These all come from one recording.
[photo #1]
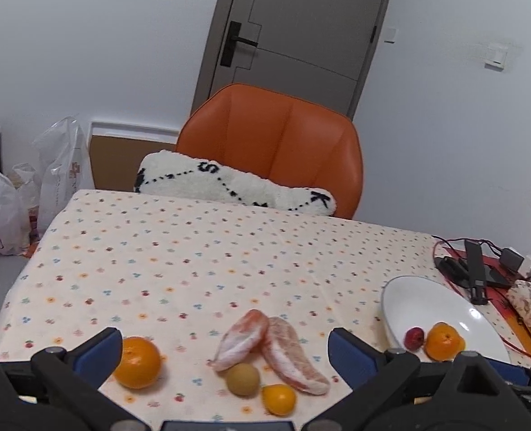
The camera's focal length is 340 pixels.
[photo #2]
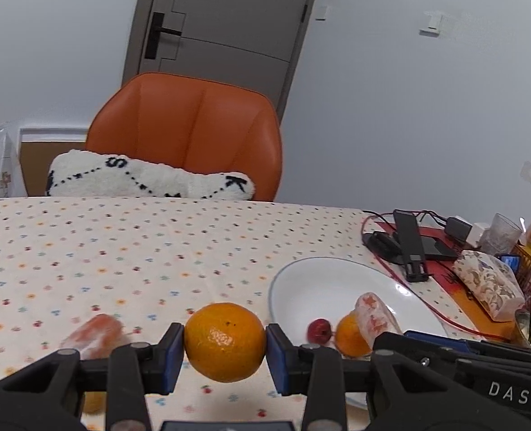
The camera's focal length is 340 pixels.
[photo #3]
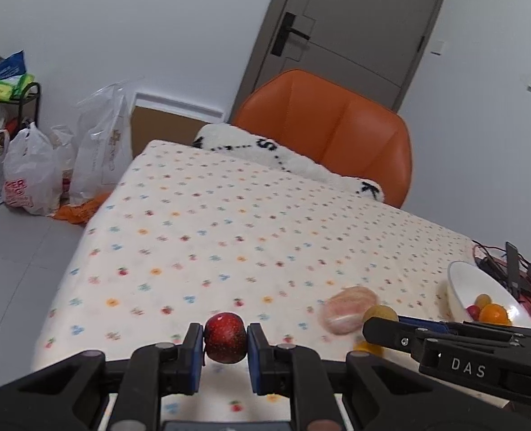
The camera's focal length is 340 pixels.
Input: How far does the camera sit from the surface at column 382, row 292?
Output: 13.5 inches
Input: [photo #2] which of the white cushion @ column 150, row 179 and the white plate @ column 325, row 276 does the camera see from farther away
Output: the white cushion
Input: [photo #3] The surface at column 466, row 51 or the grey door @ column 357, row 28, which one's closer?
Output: the surface at column 466, row 51
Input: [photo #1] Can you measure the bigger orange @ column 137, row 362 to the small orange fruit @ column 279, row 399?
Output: 4.3 inches
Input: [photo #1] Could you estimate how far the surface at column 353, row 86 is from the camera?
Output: 70.2 inches
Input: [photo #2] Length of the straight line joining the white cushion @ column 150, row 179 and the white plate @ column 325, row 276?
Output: 19.3 inches
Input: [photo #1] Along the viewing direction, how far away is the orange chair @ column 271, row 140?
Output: 34.9 inches
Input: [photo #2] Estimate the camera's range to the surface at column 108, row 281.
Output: 11.9 inches
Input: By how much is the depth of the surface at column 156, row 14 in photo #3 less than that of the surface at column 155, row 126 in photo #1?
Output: 10.3 inches
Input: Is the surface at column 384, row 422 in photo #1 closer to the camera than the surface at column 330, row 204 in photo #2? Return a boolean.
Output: true
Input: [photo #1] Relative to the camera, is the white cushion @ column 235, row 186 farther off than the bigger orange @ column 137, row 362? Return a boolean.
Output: true
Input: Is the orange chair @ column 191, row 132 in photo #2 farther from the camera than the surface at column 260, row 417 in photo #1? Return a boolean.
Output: true
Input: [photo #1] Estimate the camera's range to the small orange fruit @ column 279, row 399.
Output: 8.9 inches
